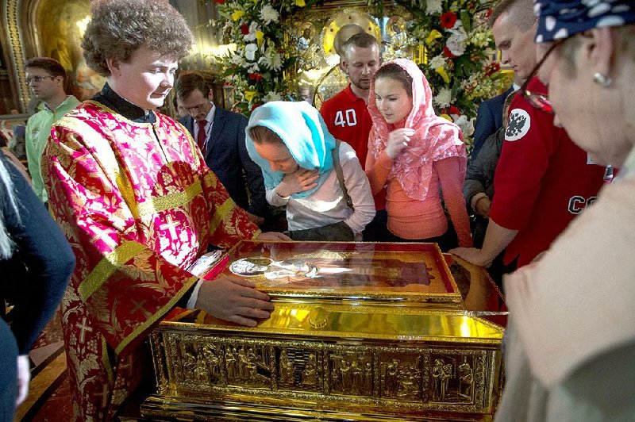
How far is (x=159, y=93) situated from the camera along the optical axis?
6.03 feet

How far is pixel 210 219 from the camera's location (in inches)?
87.0

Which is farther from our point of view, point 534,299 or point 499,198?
point 499,198

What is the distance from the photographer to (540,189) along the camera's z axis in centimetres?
171

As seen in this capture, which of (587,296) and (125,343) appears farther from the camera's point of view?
(125,343)

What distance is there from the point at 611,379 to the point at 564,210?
134cm

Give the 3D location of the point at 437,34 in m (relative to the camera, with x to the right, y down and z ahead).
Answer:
(1.21, -1.77, 3.83)

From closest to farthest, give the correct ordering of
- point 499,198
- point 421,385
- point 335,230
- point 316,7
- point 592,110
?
1. point 592,110
2. point 421,385
3. point 499,198
4. point 335,230
5. point 316,7

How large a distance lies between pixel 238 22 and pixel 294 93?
0.99 meters

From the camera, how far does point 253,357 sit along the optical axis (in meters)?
1.40

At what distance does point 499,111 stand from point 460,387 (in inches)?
87.2

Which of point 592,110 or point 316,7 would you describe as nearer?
point 592,110

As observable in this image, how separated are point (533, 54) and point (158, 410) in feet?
6.89

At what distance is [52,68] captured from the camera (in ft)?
13.4

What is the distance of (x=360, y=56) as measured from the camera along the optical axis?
3.08 metres

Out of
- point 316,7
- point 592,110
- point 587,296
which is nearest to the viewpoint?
point 587,296

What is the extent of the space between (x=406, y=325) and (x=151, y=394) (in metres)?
1.04

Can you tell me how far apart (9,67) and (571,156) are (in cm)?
1189

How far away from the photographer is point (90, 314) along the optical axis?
58.8 inches

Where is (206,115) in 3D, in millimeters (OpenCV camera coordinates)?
(-1068, -922, 3689)

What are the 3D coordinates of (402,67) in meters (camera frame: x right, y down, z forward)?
(0.46, -0.78, 2.08)

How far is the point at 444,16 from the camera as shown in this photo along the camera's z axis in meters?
3.75

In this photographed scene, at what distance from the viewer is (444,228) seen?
2.24 m
